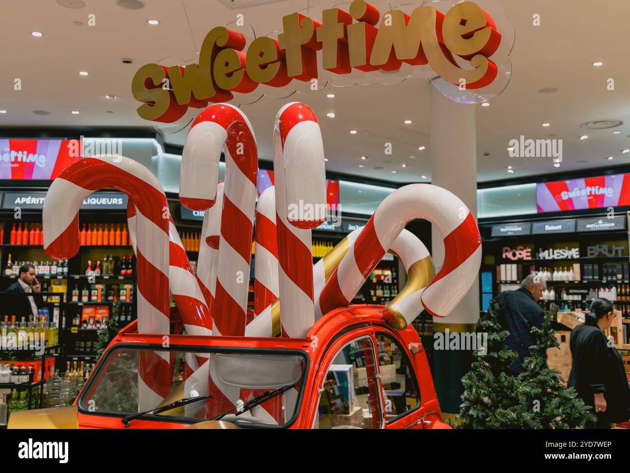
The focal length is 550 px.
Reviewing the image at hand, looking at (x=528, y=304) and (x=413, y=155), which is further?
(x=413, y=155)

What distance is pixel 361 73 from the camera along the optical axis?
8.86 feet

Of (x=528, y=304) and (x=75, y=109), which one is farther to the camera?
(x=75, y=109)

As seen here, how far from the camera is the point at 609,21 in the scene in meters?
4.85

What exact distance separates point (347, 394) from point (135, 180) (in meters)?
1.27

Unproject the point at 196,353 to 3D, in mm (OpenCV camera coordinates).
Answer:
(-475, 466, 2209)

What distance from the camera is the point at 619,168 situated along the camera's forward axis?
413 inches

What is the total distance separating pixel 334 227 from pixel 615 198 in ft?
17.6

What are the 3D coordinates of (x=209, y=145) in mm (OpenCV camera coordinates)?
(-385, -333, 2015)

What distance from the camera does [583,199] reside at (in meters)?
10.8

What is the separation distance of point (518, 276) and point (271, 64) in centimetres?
1015

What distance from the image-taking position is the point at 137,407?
7.62ft

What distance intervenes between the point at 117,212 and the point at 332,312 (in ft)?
21.7

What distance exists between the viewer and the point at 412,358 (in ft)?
8.39

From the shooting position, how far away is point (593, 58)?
566 centimetres

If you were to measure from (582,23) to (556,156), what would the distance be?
494cm

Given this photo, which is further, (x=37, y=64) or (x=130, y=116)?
(x=130, y=116)

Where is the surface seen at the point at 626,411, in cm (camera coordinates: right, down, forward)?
(246, 138, 436)

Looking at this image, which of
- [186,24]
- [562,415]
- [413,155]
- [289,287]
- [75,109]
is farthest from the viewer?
[413,155]

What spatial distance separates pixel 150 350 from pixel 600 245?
1038cm

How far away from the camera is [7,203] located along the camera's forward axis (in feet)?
26.2

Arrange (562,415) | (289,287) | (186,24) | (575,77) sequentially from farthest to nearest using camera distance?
1. (575,77)
2. (186,24)
3. (562,415)
4. (289,287)

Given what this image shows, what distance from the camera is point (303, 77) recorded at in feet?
8.86
